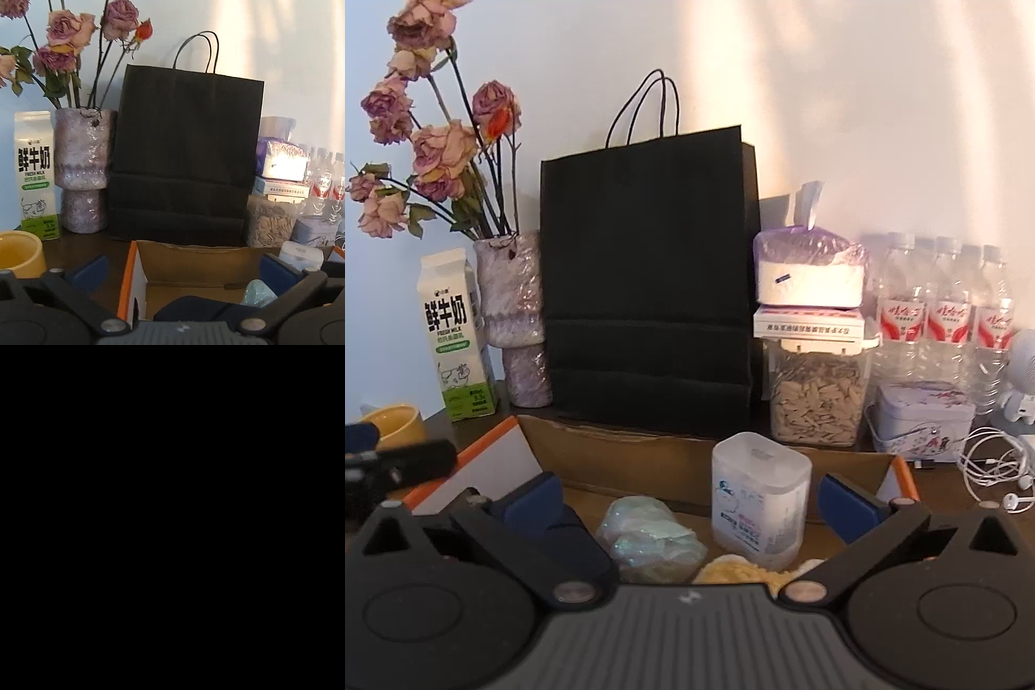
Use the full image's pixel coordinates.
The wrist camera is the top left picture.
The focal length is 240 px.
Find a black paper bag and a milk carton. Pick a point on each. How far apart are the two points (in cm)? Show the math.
Black paper bag: pixel (186, 157), depth ~ 42.2 cm
Milk carton: pixel (34, 175), depth ~ 35.2 cm
Gap in the image plane ~ 26.4 cm
Depth gap = 42.2 - 35.2 = 7.0 cm
Distance = sqrt(gap in the image plane**2 + depth gap**2) = sqrt(26.4**2 + 7.0**2) = 27.3 cm
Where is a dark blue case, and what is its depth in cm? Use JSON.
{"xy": [195, 308], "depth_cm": 23.7}
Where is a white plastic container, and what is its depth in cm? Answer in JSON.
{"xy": [301, 256], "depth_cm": 28.8}
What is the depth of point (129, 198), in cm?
43.7
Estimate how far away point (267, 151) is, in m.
0.40
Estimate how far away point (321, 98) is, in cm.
51.6
